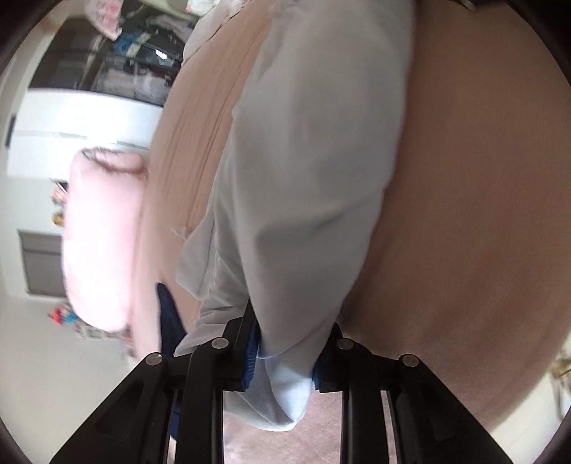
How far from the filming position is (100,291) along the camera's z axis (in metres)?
0.699

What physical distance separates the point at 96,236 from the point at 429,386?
0.963m

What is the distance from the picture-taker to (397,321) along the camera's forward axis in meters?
0.103

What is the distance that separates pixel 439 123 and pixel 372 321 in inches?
4.70

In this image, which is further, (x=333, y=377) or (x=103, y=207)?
(x=103, y=207)

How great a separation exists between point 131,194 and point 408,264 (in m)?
0.859

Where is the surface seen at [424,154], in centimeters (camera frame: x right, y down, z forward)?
(7.7, -4.8, 9.5)

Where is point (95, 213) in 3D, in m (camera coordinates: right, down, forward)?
(-0.695, -0.112, 0.595)

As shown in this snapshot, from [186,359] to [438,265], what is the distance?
0.120m

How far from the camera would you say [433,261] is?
3.61 inches

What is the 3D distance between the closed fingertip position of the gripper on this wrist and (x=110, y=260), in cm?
89.3

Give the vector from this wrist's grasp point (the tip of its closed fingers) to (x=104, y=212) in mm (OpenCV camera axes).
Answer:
(-657, -147, 485)

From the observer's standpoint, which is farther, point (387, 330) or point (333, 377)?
point (387, 330)

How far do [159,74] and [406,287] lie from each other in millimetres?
2136

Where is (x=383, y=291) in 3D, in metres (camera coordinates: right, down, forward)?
(0.055, 0.027, 0.111)

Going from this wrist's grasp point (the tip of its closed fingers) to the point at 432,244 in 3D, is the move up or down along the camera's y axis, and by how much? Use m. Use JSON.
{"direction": "up", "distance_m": 0.034}

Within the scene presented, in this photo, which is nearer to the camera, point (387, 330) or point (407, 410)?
point (407, 410)

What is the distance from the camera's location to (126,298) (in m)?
0.795

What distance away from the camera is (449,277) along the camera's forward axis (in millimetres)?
84

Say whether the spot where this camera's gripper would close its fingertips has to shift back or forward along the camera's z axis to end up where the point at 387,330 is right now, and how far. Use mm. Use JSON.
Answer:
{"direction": "back", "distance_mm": 25}

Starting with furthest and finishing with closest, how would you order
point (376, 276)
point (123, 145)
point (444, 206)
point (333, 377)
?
point (123, 145) > point (376, 276) > point (444, 206) > point (333, 377)

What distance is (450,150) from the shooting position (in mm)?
83

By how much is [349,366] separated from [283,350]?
3.6 cm

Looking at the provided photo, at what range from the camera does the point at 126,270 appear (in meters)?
0.753

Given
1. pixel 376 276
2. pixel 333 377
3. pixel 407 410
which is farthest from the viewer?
pixel 376 276

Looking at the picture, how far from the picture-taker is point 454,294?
0.267ft

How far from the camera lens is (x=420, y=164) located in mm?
97
